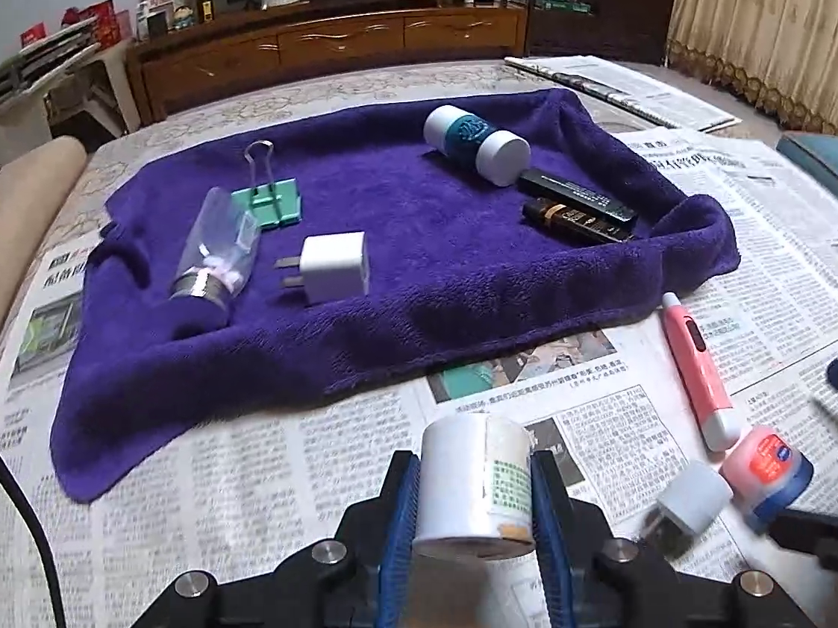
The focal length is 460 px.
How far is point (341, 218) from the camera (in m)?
0.258
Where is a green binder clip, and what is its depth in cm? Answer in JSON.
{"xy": [271, 196], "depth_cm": 24.6}
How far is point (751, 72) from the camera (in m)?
1.830
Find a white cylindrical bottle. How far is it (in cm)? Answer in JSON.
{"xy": [474, 487], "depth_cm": 9.7}
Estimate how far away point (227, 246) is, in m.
0.198
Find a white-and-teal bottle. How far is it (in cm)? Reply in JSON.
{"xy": [476, 144], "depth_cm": 27.4}
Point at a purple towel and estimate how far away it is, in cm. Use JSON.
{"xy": [405, 248], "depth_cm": 24.2}
